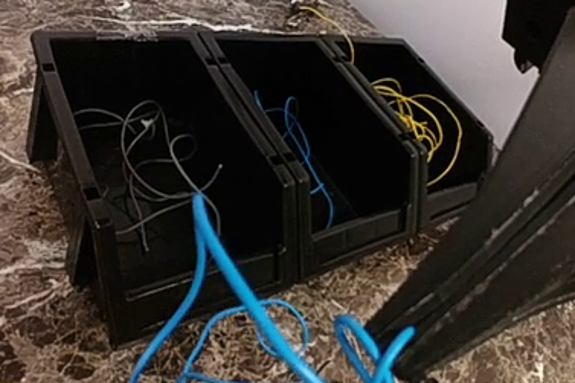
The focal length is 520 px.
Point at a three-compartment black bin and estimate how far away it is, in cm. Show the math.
Position in the image: (353, 164)
Edge pixels: (286, 35), (375, 248)
Apparent size = √((375 − 286)² + (248 − 35)²) = 231 px
Actual size ≈ 17.8 cm
Depth = focal length × actual size / apparent size = 520 × 17.8 / 231 = 40.1 cm
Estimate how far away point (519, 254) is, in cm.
8.4
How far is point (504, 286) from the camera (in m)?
0.084
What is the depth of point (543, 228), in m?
0.083
